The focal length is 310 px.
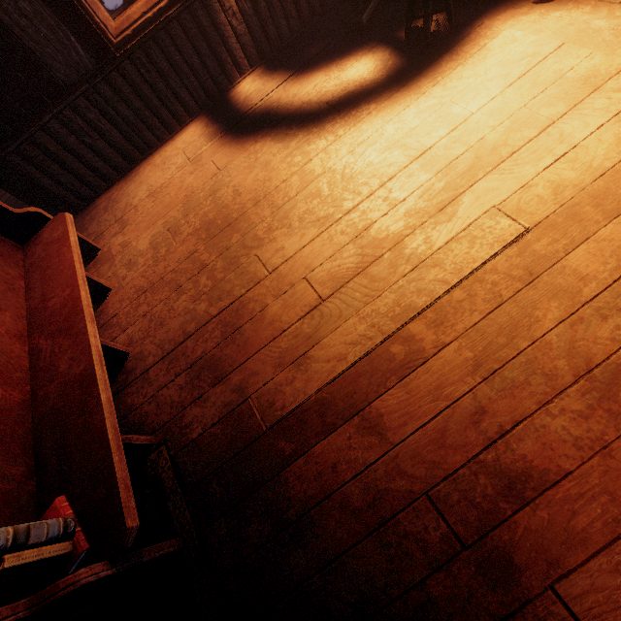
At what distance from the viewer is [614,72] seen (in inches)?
81.6

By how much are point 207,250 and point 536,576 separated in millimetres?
2864

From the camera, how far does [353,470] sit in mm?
1663

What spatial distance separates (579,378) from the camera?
1.49 m

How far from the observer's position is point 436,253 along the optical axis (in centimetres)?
197

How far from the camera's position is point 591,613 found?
1.19 metres

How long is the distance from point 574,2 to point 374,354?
10.5ft

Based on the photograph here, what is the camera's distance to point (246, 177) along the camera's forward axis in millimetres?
2973

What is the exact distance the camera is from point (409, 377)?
1.75 metres

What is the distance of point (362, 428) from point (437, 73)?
294 centimetres

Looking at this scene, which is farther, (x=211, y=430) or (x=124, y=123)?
(x=124, y=123)

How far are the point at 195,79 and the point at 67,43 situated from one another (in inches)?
45.1

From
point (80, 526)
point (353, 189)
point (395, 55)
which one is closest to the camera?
point (80, 526)

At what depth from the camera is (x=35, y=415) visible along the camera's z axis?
191 centimetres

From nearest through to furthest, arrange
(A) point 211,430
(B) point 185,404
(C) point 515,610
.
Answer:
(C) point 515,610
(A) point 211,430
(B) point 185,404

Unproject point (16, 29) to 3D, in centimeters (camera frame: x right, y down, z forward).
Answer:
(-250, -240, 265)

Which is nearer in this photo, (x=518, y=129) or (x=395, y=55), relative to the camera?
(x=518, y=129)

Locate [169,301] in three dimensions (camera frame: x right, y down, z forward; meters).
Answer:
(-1.21, -0.08, 2.66)

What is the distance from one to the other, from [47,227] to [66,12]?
1.88 m

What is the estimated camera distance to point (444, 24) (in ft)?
9.39

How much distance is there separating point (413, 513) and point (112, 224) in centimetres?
387

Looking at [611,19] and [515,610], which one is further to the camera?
[611,19]

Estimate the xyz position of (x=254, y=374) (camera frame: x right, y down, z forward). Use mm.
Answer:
(-377, 430, 2100)
